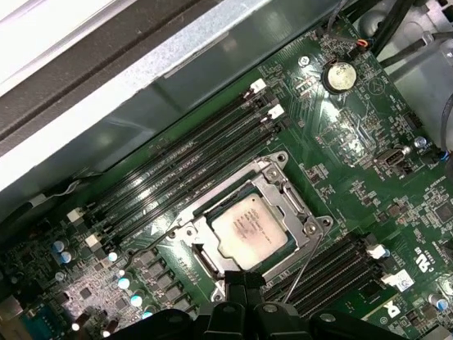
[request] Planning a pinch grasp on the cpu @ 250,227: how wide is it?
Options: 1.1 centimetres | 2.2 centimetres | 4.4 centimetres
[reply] 4.4 centimetres
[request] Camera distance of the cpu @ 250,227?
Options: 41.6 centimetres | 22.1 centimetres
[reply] 22.1 centimetres
